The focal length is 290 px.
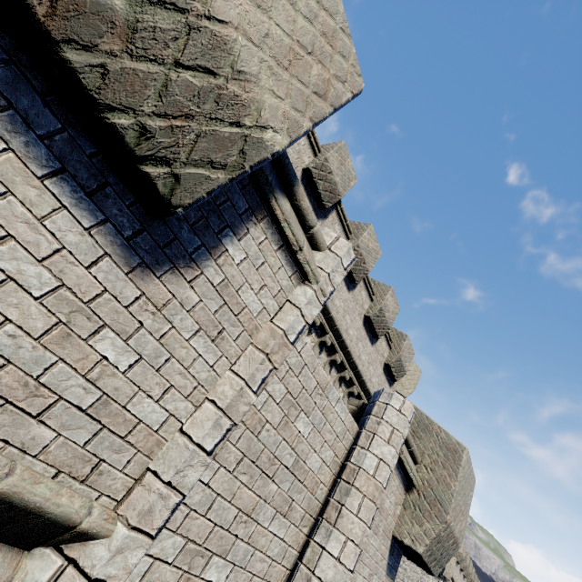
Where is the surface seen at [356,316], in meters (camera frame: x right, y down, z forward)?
(2.53, 0.96, 11.15)

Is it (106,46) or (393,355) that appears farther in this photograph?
(393,355)

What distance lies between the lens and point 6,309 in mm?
1254

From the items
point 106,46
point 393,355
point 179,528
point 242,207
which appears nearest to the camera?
point 106,46

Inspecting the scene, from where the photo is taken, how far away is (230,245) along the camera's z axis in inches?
80.5

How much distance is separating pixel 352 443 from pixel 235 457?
2194 mm

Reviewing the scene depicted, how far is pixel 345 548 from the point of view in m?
3.40

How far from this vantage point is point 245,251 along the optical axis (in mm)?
2143

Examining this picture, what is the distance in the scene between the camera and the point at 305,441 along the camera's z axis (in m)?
3.49

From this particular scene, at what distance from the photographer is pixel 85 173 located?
4.67 feet

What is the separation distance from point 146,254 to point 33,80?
0.86 metres

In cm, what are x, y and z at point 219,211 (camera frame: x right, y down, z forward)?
(-48, -54, 197)

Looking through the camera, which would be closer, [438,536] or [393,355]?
[438,536]

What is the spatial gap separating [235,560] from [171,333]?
2584mm

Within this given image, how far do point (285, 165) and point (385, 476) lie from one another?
4.01 metres

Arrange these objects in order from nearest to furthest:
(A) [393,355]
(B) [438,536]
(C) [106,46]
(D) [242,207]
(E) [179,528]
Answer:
(C) [106,46] < (D) [242,207] < (E) [179,528] < (B) [438,536] < (A) [393,355]

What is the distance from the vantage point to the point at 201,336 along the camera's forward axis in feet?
6.31

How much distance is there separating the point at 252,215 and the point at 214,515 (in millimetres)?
2651

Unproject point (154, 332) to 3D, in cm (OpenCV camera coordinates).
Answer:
(-80, 24, 170)

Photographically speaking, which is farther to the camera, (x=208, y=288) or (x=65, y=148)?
(x=208, y=288)

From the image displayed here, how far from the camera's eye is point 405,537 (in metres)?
4.44

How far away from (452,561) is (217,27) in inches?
1759

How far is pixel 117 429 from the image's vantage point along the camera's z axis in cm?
159
